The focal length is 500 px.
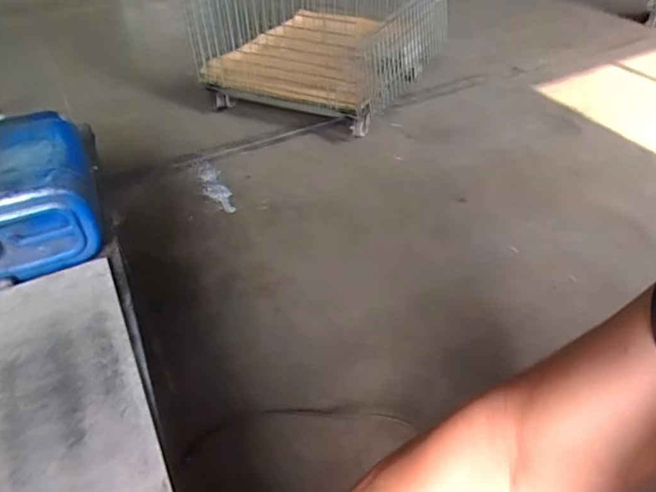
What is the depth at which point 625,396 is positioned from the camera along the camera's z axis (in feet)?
0.796

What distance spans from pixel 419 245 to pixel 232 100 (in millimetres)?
1306

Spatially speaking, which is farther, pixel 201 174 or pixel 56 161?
pixel 201 174

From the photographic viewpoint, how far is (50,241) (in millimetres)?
1193

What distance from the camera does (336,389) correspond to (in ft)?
4.925

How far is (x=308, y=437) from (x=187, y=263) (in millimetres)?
818

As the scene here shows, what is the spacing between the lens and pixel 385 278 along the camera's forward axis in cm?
206.6

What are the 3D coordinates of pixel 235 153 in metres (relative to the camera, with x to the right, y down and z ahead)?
(-0.456, -0.456, 2.472)

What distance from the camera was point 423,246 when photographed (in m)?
2.122

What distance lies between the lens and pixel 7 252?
1169mm

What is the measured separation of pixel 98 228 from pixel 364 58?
1.547 metres

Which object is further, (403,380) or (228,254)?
(228,254)

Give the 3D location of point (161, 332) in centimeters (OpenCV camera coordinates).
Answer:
(-52.7, 27.5, 158.7)

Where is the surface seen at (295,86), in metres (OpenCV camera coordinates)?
(-0.160, -0.781, 2.452)

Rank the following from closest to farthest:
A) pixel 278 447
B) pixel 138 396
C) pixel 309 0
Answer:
pixel 138 396
pixel 278 447
pixel 309 0

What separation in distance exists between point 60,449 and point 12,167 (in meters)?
0.667

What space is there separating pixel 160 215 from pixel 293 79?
94.1cm

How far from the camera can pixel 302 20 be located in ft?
7.180

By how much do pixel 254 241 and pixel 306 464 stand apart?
933mm

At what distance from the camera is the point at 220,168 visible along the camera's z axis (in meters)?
2.414

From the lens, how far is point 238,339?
1648mm

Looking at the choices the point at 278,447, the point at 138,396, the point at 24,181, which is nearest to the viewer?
the point at 138,396
